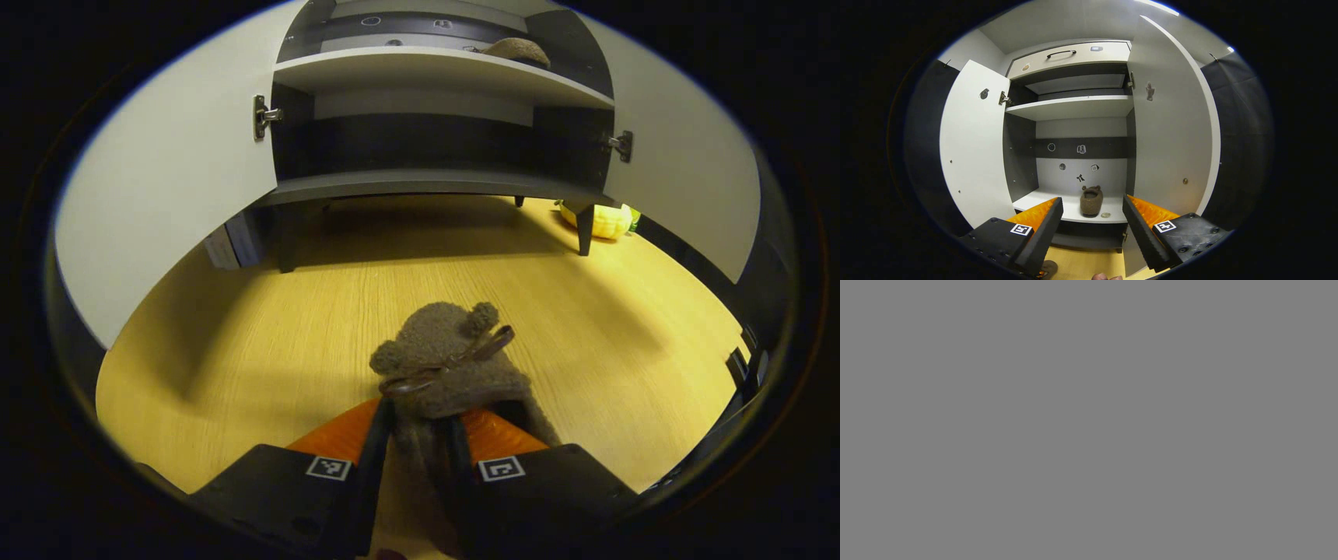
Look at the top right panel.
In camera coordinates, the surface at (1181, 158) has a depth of twelve centimetres.
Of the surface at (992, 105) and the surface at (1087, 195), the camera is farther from the surface at (1087, 195).
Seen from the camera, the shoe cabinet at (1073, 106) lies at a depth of forty-four centimetres.
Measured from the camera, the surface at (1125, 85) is forty-six centimetres away.
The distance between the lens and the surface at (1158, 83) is sixteen centimetres.
